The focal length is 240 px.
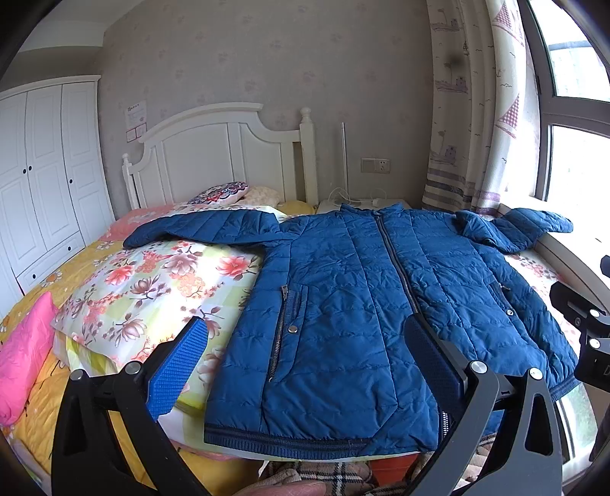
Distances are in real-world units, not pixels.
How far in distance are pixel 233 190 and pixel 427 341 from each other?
1171 millimetres

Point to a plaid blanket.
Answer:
[324,477]

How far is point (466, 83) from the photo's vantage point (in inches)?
25.20

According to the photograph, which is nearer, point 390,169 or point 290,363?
point 290,363

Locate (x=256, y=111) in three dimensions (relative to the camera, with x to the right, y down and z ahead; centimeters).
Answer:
(-28.6, -79.4, 114.4)

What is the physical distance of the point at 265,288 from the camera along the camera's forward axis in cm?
37.3

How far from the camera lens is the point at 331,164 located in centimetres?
126.1

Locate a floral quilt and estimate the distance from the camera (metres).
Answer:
[153, 290], 0.351 metres

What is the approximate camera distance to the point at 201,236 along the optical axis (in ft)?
1.62

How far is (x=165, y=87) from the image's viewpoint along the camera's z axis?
1093 millimetres

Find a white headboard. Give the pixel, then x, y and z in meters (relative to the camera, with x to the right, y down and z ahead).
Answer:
(214,160), at (-0.573, -0.562, 1.292)

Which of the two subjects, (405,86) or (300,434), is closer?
(300,434)

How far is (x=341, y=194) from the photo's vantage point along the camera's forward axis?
1322 millimetres

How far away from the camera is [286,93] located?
1093 mm

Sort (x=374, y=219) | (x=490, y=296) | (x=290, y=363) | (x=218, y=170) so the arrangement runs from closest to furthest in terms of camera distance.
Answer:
(x=290, y=363) → (x=490, y=296) → (x=374, y=219) → (x=218, y=170)

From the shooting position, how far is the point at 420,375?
0.651ft

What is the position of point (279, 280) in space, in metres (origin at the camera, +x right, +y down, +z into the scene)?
(-0.047, 0.047, 0.390)

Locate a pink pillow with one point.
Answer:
(23,355)

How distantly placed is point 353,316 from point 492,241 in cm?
38.8

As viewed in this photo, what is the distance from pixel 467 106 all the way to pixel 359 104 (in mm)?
586

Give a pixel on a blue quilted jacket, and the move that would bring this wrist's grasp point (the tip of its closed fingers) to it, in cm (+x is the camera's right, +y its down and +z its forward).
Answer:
(355,305), offset (6.6, 3.9, 18.3)

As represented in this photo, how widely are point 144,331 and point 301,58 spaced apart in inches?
55.12
